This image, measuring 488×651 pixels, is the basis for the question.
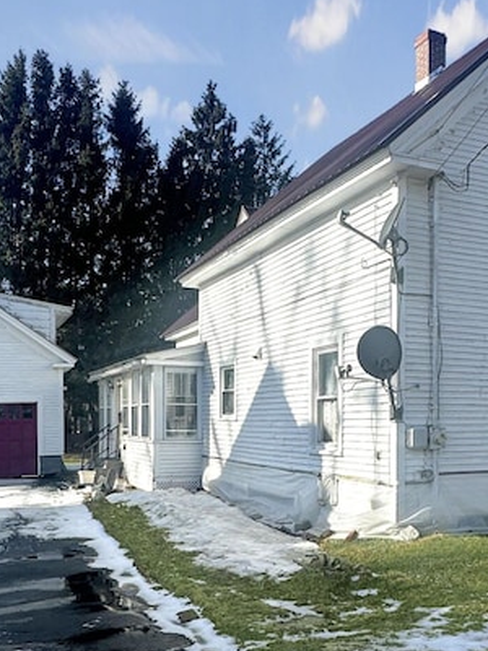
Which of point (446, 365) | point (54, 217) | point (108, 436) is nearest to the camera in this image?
point (446, 365)

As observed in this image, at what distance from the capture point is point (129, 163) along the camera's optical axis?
34.1 metres

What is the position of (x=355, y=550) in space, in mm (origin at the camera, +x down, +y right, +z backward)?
(2806, 1384, -8618)

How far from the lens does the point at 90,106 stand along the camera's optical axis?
113 feet

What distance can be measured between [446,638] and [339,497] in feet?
18.1

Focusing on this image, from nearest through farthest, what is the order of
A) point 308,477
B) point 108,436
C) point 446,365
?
point 446,365, point 308,477, point 108,436

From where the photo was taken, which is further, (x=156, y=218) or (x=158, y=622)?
(x=156, y=218)

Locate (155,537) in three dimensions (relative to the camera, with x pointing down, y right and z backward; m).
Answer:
(3.08, -1.27, -10.27)

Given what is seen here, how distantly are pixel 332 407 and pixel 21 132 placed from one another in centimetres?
2577

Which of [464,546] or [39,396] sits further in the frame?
[39,396]

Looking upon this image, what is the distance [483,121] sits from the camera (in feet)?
34.1

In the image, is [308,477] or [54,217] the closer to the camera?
[308,477]

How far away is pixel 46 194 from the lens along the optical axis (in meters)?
32.3

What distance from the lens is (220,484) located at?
1538 cm

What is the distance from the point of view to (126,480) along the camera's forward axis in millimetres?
18672

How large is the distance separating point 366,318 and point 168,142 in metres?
27.7

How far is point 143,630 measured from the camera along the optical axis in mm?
5937

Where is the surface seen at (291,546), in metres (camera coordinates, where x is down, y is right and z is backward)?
(2.97, 0.65, -9.39)

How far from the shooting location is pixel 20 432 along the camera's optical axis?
22072 mm

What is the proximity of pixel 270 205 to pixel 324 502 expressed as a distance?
7.00m

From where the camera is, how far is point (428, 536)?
9065 mm

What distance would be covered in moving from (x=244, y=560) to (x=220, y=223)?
2748 cm

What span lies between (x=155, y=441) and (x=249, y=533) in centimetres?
642
